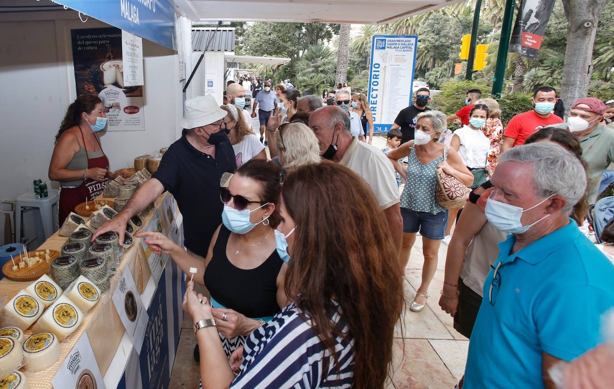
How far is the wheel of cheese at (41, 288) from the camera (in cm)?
170.8
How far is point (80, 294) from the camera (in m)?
1.711
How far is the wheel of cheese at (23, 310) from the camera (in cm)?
155.6
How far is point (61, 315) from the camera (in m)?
1.553
